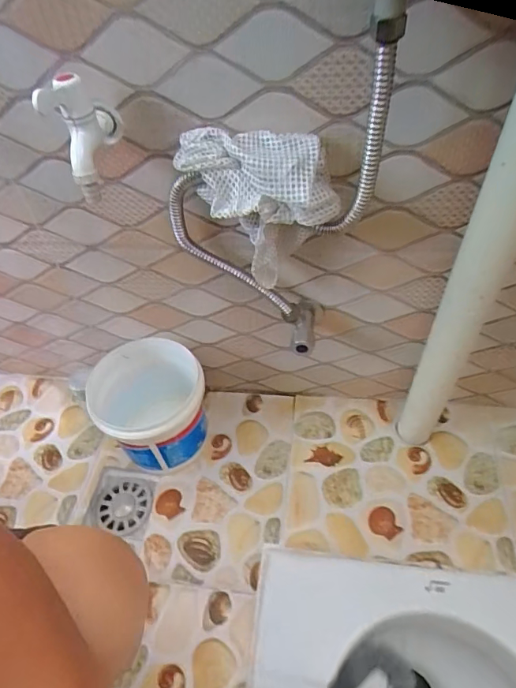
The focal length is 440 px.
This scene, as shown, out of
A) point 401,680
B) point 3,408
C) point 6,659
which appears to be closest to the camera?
point 6,659

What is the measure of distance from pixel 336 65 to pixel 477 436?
21.45 inches

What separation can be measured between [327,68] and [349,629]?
0.594m

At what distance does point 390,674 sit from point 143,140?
64.6 cm

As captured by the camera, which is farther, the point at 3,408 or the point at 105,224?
the point at 3,408

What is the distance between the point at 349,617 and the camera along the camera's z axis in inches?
20.90

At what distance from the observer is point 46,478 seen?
681 mm

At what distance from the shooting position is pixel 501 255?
43.6 centimetres

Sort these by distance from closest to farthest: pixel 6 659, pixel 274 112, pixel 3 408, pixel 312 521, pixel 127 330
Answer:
pixel 6 659, pixel 274 112, pixel 312 521, pixel 127 330, pixel 3 408

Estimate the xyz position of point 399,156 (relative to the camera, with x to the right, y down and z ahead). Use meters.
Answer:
(0.136, -0.180, 0.426)

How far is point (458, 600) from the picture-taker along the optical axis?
532 mm

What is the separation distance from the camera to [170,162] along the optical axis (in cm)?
46.1

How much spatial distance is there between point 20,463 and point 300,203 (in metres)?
0.594

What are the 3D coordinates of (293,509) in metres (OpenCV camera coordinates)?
(0.050, 0.230, 0.616)

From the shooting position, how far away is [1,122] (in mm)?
451

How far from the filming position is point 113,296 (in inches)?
24.46

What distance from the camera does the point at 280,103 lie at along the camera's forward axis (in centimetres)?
40.1

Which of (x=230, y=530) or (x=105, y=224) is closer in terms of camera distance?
(x=105, y=224)

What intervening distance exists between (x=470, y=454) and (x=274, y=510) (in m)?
0.301

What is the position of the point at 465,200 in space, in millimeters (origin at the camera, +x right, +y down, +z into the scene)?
(212, -146, 452)

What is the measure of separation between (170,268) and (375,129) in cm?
30.3

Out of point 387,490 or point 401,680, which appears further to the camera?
point 387,490

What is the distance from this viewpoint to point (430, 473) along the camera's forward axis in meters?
0.639
